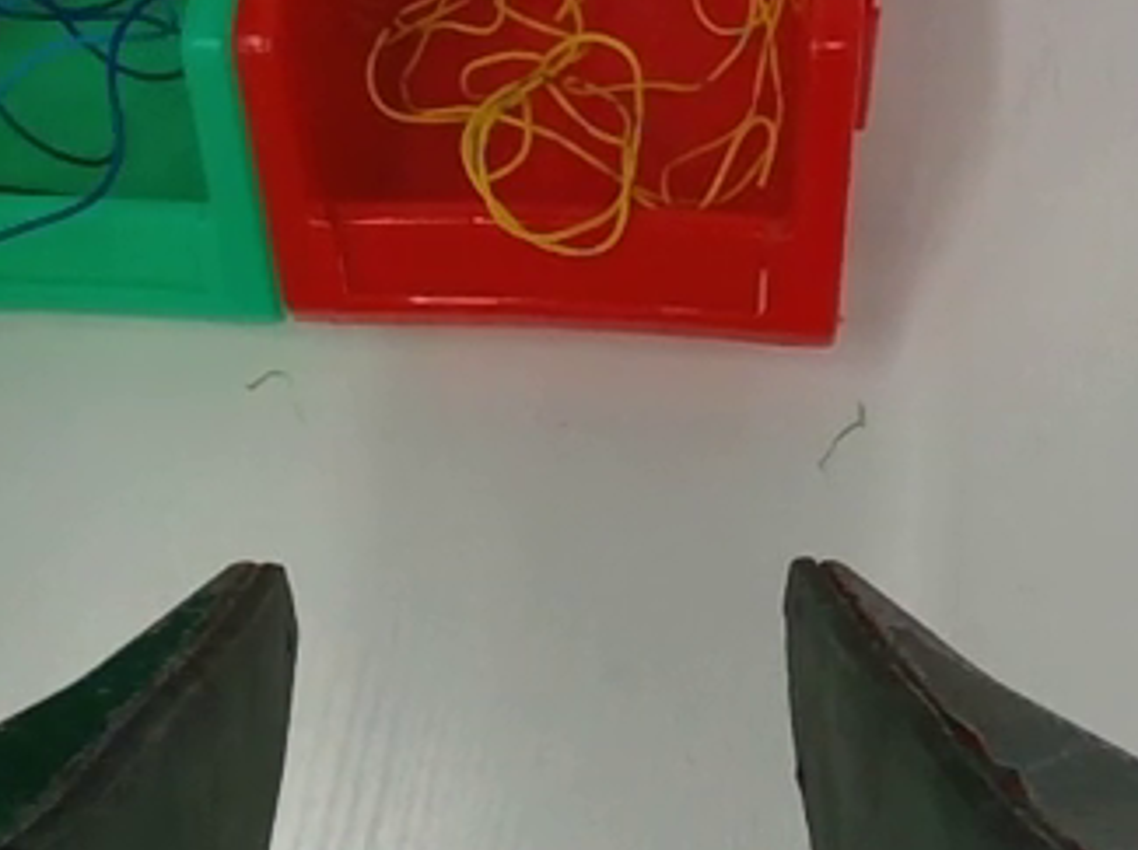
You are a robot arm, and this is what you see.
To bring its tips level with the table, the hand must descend 0.18 m.
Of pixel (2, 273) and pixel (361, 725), pixel (361, 725) is lower.
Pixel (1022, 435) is 0.00 m above the table.
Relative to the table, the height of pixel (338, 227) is 0.05 m.
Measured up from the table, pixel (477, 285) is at 0.04 m.
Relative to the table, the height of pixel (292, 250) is 0.04 m.
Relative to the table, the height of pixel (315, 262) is 0.04 m.
